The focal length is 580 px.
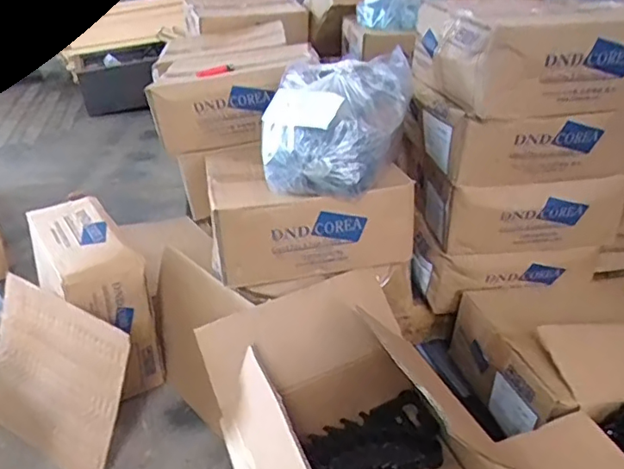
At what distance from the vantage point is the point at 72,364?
952 mm

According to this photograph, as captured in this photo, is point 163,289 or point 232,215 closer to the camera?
point 232,215

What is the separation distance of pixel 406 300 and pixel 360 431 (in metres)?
0.26

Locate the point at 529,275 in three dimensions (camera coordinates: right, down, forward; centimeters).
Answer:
(40.9, 7.7, 108.4)

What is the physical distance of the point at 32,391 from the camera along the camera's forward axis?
1.00 metres

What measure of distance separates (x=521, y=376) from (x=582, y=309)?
362 mm

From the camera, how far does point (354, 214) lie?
3.063 feet

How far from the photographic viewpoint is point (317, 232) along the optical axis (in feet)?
3.07

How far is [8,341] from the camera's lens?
1020 mm

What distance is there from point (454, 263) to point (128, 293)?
58.5 cm

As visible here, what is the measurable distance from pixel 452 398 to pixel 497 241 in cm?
35.3

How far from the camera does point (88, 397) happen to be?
93.1cm

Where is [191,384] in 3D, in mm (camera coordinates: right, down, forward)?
(-222, 277, 1065)

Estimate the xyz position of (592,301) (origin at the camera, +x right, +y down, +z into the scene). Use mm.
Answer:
(558, 133, 1148)

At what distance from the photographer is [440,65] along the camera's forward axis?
1.02 m

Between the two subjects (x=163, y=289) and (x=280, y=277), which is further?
(x=163, y=289)

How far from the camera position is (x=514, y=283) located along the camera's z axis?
1.08m

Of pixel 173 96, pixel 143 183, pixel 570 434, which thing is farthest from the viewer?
pixel 143 183

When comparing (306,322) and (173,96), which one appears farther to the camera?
(173,96)

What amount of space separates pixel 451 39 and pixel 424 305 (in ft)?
1.60

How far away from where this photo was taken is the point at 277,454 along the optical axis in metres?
0.70

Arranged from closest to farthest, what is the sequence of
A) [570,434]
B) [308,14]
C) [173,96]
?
[570,434]
[173,96]
[308,14]

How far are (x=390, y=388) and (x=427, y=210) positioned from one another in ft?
1.22
